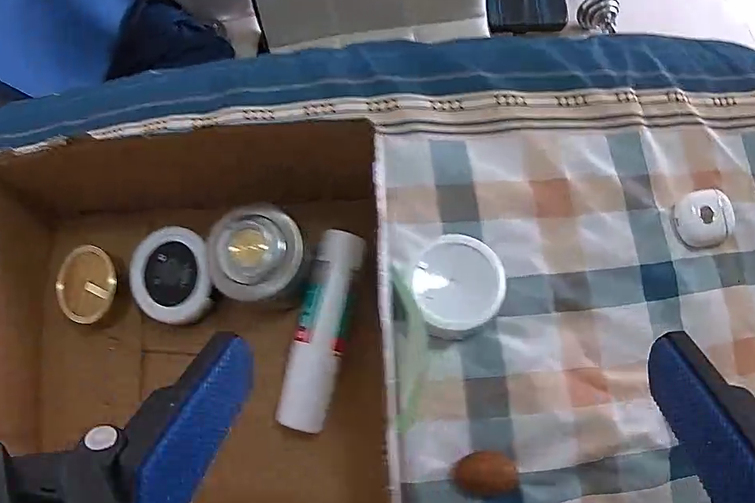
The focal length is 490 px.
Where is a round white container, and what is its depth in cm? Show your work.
Pixel: (459, 285)
Edges: (427, 245), (484, 325)
Size in the image = √((484 - 427)² + (325 - 245)²) = 98 px
Actual size ≈ 6.5 cm
Distance from the camera = focal length · actual size / size in the image = 490 · 6.5 / 98 = 32.5 cm
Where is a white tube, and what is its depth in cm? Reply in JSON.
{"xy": [321, 330], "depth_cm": 29.1}
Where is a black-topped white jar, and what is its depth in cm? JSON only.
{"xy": [171, 277], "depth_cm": 30.5}
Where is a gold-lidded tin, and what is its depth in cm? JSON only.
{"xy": [87, 287], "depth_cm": 29.0}
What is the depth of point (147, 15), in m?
0.71
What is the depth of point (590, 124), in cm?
38.4
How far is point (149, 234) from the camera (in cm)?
33.8
